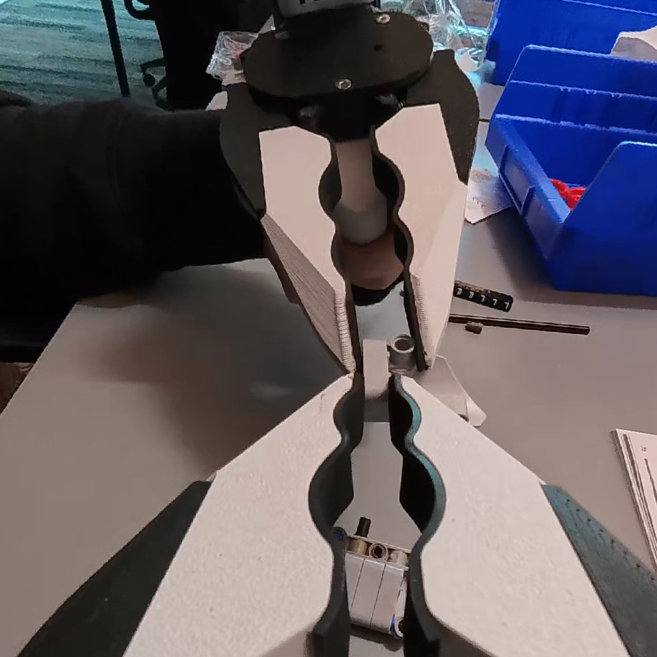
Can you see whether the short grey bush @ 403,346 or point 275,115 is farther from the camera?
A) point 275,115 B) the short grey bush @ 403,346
A
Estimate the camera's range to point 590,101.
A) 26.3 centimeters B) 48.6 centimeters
B
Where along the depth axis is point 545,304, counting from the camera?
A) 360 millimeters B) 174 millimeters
A
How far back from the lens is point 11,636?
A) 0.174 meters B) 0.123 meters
A
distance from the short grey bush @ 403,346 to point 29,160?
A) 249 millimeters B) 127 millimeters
A
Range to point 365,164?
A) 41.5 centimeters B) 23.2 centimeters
B
